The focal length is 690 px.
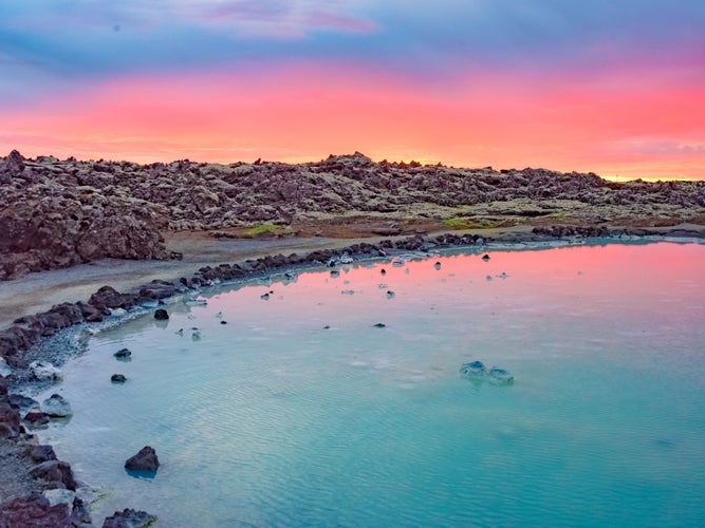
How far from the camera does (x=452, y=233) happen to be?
30542mm

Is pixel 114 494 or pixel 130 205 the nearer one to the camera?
pixel 114 494

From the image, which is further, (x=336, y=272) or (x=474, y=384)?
(x=336, y=272)

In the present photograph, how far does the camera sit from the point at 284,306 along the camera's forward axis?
1626cm

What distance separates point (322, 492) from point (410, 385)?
135 inches

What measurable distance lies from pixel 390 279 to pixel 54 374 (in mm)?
11513

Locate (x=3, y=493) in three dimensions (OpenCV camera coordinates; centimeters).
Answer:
(-303, 200, 607)

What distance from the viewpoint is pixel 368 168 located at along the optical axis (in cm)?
4858

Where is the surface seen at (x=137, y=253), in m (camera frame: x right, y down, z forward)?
(-6.50, -0.31, 21.10)

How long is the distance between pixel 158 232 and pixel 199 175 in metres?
19.2

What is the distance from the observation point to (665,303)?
638 inches

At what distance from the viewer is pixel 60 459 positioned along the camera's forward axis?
24.3 ft

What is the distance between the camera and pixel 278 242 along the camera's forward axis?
2697 centimetres

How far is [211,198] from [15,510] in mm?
30966

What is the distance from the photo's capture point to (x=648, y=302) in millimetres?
16353

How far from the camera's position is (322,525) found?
20.6 ft

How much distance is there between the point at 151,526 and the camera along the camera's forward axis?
595cm

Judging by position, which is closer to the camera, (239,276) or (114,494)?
(114,494)

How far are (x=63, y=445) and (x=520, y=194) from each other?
1711 inches

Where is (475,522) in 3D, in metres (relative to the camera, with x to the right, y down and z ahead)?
(1.13, 2.39, 6.39)

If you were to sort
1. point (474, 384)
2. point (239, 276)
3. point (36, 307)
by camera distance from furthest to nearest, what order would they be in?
point (239, 276) > point (36, 307) > point (474, 384)

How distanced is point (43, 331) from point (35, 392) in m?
2.99

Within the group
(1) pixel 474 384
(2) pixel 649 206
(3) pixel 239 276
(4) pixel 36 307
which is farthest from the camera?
(2) pixel 649 206
